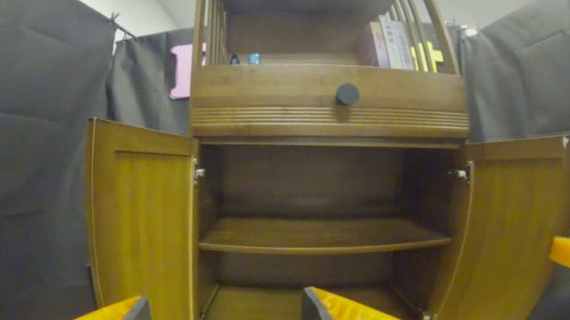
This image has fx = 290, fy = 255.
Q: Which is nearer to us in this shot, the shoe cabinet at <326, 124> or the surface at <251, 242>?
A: The shoe cabinet at <326, 124> sits closer.
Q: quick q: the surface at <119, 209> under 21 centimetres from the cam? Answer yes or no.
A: No
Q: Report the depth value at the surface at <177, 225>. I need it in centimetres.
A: The camera is 46 centimetres from the surface at <177, 225>.
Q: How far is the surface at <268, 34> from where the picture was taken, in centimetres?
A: Looks like 87 centimetres.
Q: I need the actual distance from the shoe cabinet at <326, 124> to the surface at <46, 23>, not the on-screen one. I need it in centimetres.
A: Around 130 centimetres, point to point.
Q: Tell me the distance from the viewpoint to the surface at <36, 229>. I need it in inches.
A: Maybe 30 inches.
